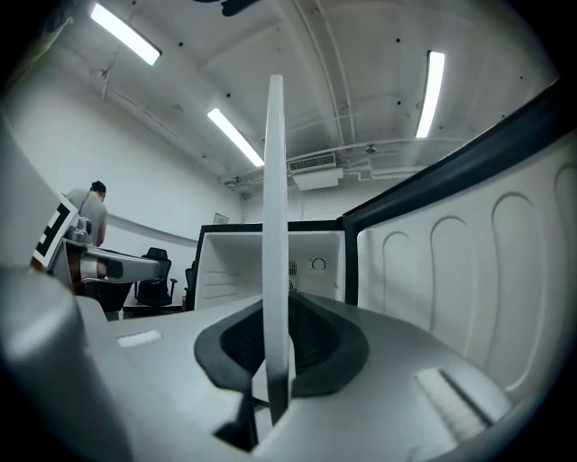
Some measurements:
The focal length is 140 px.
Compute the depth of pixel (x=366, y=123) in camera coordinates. 6.0 ft
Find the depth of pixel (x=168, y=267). 5.9 ft
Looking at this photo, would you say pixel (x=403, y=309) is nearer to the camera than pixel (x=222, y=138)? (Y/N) Y
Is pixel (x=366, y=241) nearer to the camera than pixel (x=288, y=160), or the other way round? pixel (x=366, y=241)
